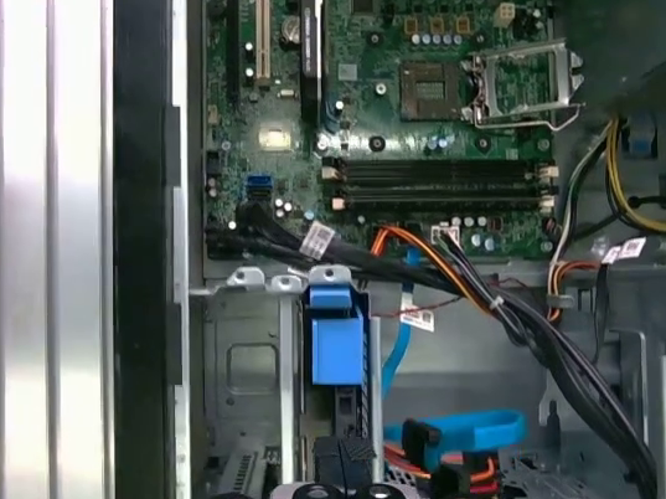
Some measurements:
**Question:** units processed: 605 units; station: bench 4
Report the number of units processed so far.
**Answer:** 605 units

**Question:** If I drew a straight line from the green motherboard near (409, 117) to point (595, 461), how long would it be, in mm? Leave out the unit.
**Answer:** 256

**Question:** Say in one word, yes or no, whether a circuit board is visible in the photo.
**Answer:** Yes

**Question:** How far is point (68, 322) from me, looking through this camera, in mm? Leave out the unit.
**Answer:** 347

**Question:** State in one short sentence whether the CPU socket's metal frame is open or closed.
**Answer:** The metal frame is open.

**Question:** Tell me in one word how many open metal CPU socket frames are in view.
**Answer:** One

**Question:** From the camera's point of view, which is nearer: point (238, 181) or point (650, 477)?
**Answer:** point (650, 477)

